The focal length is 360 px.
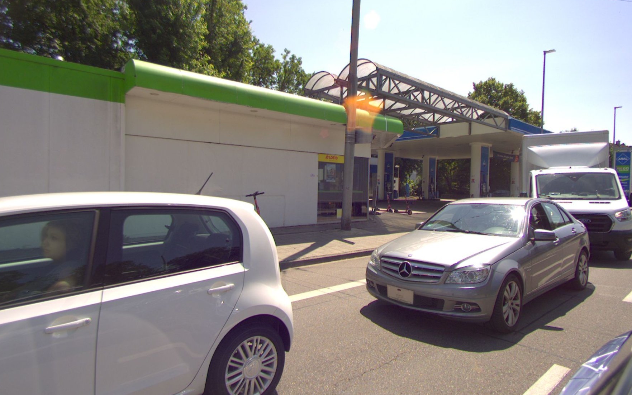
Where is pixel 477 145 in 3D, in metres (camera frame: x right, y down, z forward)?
(11.90, -3.71, 26.53)

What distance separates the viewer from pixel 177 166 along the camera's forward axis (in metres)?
9.13

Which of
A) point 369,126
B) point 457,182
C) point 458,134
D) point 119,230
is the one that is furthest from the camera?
point 457,182

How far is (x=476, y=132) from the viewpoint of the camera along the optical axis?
22633 millimetres

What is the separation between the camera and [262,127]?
35.2 ft

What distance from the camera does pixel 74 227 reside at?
83.4 inches

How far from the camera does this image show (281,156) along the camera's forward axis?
11.3 metres

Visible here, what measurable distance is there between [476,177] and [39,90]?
26.3m

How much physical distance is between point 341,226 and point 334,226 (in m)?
0.22

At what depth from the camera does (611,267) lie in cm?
734

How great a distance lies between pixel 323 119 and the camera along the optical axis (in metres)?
11.0

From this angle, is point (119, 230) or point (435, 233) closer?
point (119, 230)

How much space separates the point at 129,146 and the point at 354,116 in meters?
6.61

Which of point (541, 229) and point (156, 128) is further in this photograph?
point (156, 128)

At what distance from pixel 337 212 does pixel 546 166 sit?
6.57 m

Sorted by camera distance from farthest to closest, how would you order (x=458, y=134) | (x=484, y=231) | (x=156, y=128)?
(x=458, y=134) > (x=156, y=128) > (x=484, y=231)

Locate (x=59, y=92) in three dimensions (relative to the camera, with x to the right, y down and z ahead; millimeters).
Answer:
(-5346, -2103, 7251)

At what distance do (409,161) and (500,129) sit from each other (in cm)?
2956

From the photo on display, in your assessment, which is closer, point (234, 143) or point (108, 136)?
point (108, 136)

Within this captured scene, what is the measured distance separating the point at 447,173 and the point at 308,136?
51.7 m

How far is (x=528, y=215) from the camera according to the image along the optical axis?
5409mm

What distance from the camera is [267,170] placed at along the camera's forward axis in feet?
35.9

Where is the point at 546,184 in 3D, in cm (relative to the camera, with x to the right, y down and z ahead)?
(640, -35, 1005)
